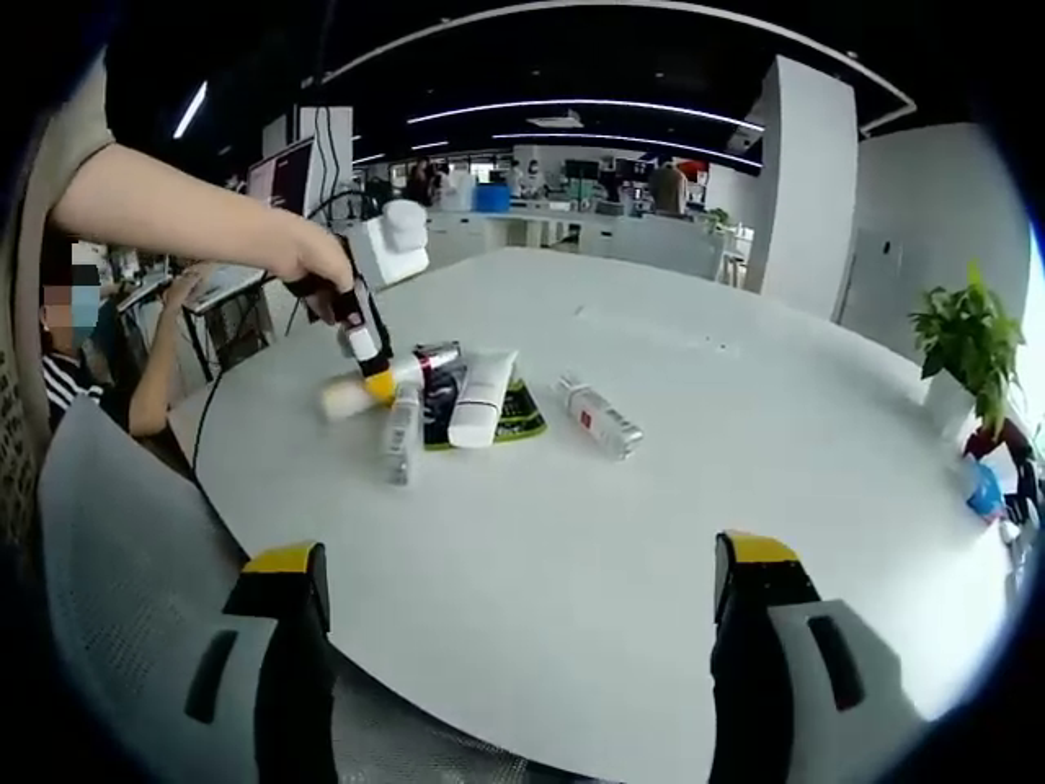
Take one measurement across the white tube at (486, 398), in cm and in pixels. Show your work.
Physical span ≈ 4.1 cm
Edges: (461, 392), (502, 403)
Span in pixels = sqrt((502 - 461)^2 + (403 - 392)^2) = 42 px
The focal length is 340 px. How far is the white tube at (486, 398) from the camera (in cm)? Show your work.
Distance = focal length * physical span / span in pixels = 340 * 4.1 / 42 = 33.2 cm
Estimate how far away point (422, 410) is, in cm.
33.6
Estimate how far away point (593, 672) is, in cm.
14.4
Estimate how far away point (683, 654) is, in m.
0.146
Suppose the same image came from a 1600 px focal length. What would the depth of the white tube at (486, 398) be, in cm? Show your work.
Distance = focal length * physical span / span in pixels = 1600 * 4.1 / 42 = 156.2 cm
